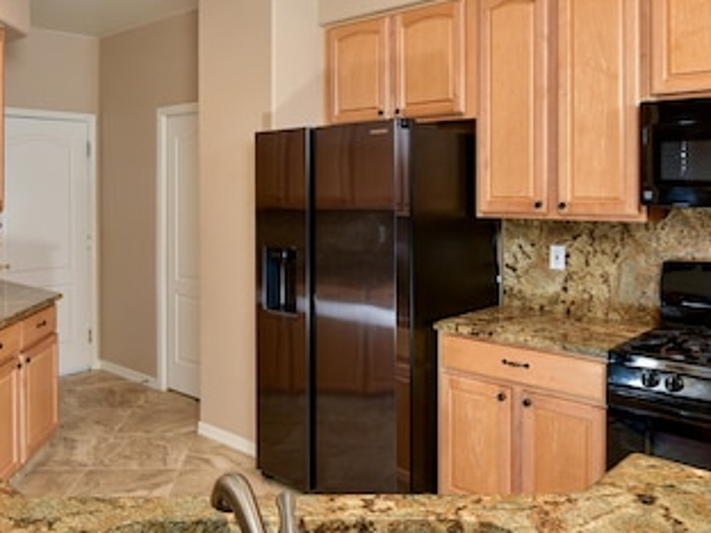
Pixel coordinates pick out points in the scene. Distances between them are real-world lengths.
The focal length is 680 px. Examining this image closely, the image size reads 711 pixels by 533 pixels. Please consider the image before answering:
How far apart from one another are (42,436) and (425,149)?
8.35ft

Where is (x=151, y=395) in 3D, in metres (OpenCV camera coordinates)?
(-1.47, 0.91, 4.94)

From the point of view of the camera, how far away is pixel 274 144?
3.31 meters

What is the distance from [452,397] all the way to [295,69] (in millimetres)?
1857

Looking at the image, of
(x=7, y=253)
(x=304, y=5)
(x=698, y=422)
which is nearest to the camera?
(x=698, y=422)

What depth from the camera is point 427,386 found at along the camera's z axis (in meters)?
3.06

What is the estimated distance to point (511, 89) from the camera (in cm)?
302

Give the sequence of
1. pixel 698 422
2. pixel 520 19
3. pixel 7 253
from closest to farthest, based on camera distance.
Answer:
pixel 698 422, pixel 520 19, pixel 7 253

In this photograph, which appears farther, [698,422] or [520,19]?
[520,19]

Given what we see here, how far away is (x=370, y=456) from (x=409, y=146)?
1.37 meters

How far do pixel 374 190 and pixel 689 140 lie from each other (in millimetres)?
1221

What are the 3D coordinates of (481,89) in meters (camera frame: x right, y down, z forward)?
(0.58, -0.82, 3.11)

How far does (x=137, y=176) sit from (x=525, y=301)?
3.10 m

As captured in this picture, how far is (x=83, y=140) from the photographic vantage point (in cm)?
520

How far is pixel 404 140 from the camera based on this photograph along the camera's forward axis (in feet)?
9.41

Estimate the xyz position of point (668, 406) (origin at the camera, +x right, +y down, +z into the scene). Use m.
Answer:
(1.05, 0.46, 2.43)

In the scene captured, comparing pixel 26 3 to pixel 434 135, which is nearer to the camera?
pixel 434 135

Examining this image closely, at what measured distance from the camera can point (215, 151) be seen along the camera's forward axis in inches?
151

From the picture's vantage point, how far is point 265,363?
3.50 meters

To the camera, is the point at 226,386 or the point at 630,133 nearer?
the point at 630,133

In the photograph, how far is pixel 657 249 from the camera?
3025 mm

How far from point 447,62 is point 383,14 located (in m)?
0.49

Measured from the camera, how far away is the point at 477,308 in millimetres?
3326
